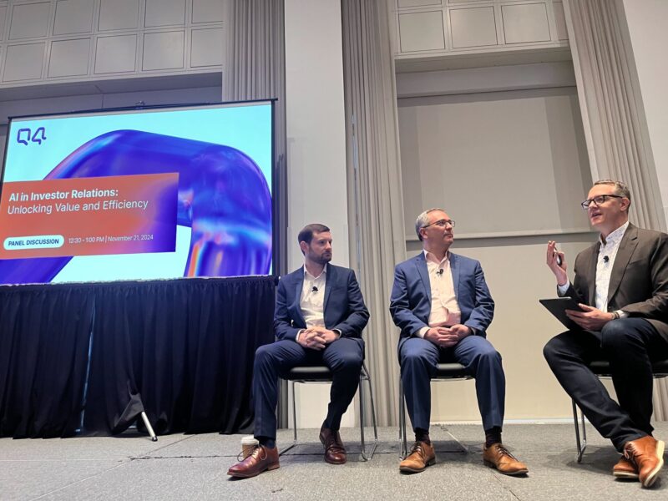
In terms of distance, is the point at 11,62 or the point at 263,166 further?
the point at 11,62

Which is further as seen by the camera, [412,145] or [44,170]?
[412,145]

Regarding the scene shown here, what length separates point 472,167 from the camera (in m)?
4.01

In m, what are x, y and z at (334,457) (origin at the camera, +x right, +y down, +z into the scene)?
(0.00, 0.89, 2.04)

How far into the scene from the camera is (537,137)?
4023 mm

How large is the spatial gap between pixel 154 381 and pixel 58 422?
2.18 ft

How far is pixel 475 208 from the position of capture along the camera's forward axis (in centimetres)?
394

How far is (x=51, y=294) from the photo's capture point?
331 centimetres

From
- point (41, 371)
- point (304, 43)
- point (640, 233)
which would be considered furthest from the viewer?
point (304, 43)

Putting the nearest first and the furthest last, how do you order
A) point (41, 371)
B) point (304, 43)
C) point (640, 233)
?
point (640, 233) < point (41, 371) < point (304, 43)

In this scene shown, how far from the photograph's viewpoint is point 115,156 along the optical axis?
343cm

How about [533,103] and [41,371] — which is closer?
[41,371]

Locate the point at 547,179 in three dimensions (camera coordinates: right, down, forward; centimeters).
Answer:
(177, -59, 395)

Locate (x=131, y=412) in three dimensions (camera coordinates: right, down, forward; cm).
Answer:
(-129, 103, 304)

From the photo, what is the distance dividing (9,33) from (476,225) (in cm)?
462

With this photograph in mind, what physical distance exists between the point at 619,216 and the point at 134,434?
305 centimetres

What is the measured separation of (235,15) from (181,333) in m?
2.77

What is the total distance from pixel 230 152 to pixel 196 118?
39cm

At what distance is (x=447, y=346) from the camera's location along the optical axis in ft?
6.95

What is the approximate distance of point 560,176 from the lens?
3.94m

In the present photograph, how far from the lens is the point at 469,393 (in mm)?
3629

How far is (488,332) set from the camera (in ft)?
12.2

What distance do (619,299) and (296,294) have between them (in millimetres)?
1503
